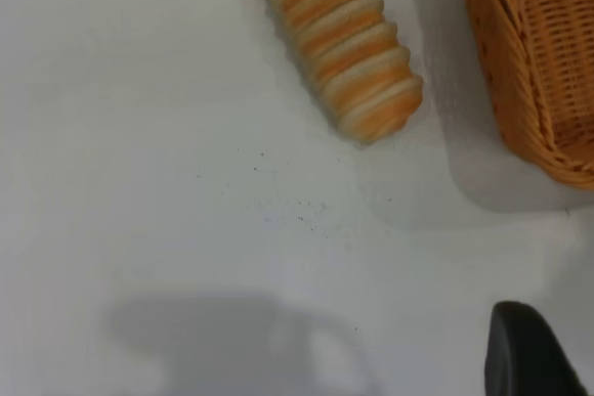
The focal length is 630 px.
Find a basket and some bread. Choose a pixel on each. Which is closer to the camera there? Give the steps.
Basket: pixel (563, 23), depth: about 43.3 cm
Bread: pixel (329, 8), depth: about 37.3 cm
Depths: 37.3 < 43.3
Closer to the camera: bread
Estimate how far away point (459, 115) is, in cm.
42.0
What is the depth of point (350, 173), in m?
0.401
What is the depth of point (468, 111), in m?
0.422
